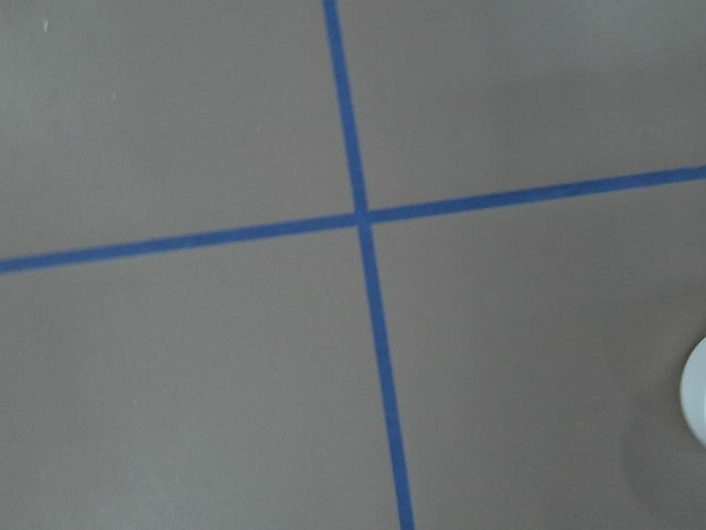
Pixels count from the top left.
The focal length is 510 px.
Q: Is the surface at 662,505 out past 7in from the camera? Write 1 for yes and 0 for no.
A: 1
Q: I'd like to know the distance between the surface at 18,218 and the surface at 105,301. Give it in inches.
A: About 3in.
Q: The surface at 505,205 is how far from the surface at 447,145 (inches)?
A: About 2in.
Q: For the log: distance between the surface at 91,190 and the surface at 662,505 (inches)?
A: About 18in.
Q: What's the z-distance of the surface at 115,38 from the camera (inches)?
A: About 14in.
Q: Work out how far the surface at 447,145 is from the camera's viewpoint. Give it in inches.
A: About 14in.
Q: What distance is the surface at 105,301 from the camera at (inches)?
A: About 14in.
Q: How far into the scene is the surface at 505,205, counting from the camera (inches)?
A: About 14in.
